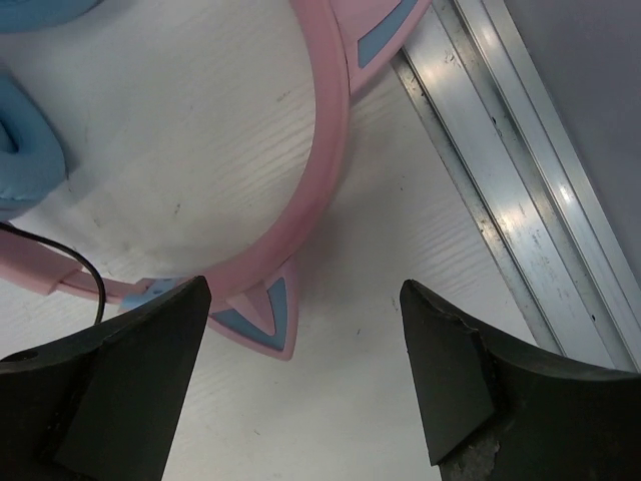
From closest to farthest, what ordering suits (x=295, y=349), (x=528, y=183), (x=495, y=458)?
(x=495, y=458), (x=528, y=183), (x=295, y=349)

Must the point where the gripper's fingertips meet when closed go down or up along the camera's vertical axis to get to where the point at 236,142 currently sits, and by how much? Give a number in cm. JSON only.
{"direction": "up", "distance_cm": 6.7}

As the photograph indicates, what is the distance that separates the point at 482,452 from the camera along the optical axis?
79mm

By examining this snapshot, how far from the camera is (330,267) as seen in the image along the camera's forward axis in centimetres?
20.0

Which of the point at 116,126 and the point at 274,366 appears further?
the point at 274,366

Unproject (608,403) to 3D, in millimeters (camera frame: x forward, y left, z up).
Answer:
(46, -34, -19)

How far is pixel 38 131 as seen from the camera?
179mm

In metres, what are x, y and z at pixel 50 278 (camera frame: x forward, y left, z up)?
(0.172, 0.120, -0.014)

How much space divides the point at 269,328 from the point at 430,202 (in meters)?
0.096

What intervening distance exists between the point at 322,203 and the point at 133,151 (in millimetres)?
102

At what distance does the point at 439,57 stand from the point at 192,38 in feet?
0.371

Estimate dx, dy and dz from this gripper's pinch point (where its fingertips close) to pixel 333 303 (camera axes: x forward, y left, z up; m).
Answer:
(0.055, -0.013, -0.013)

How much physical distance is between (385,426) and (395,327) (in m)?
0.061

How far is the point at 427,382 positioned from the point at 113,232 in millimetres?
174

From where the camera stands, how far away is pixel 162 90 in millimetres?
186

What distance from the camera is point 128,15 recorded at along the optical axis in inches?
7.04

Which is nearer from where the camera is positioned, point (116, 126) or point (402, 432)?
point (116, 126)

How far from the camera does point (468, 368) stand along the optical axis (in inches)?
3.41

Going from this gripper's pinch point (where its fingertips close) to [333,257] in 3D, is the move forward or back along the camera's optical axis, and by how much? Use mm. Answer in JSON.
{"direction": "forward", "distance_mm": 49}

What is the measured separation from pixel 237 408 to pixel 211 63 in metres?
0.184

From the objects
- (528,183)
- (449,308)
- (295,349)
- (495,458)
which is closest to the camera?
(495,458)

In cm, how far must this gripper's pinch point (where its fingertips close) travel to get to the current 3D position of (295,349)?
7.5

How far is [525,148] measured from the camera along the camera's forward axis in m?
0.186

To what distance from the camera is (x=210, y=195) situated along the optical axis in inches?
7.74

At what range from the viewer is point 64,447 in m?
0.069

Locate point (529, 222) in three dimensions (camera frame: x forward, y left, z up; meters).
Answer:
(0.191, -0.102, 0.012)
